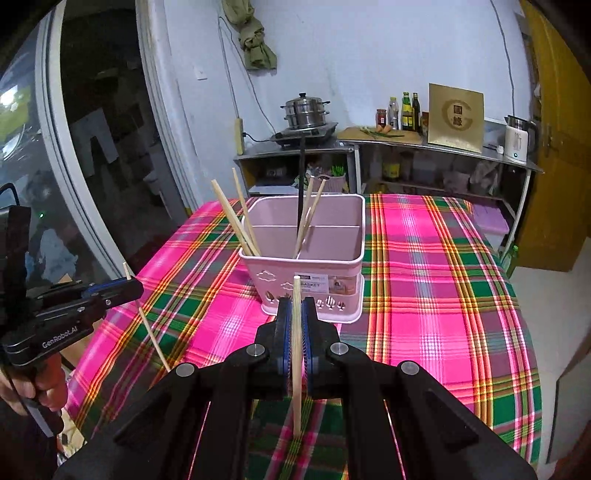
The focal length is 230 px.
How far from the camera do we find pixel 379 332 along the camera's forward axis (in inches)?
10.42

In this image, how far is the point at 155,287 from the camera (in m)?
0.42

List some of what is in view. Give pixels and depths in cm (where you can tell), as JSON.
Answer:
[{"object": "pink divided utensil basket", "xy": [266, 275], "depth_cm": 27.7}, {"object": "pale wooden chopstick", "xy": [153, 340]}]

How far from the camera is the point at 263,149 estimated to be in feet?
4.27

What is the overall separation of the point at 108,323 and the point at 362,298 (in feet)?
1.64

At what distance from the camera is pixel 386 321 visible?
0.28 meters

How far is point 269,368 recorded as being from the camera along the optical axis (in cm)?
7.2

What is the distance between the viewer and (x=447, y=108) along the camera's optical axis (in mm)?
713

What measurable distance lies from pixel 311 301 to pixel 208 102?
1.33m

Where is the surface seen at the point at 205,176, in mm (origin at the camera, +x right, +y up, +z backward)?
(-498, 402, -1169)

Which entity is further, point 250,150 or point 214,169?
point 250,150

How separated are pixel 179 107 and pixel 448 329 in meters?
1.34

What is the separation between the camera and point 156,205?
2517 mm

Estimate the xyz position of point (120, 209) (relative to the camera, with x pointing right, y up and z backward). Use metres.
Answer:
(-2.121, 0.471, -2.150)

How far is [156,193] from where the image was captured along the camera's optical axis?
2273mm

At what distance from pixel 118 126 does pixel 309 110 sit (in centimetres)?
235.2

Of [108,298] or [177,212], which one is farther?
[177,212]

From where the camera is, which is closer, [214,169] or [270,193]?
[214,169]
